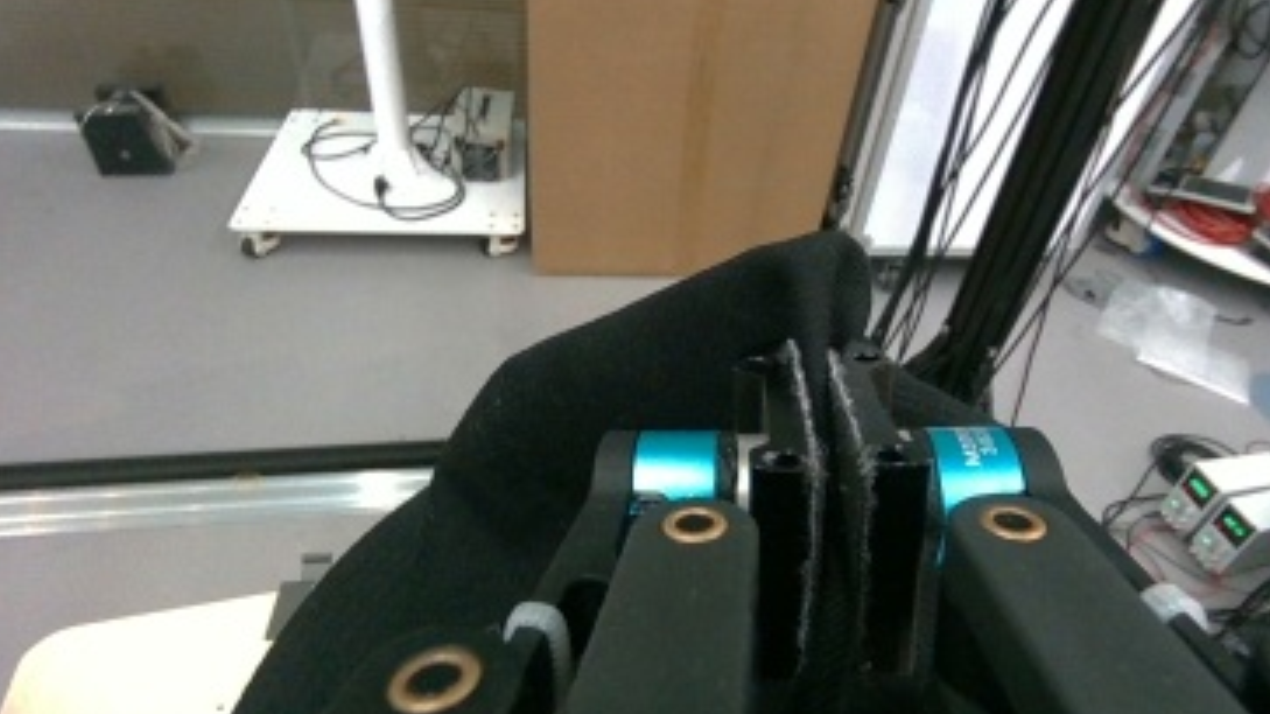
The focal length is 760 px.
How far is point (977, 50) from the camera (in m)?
1.006
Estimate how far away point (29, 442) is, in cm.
133.5
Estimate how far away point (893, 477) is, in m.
0.079
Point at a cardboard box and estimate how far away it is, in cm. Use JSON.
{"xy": [694, 54], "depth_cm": 165.6}
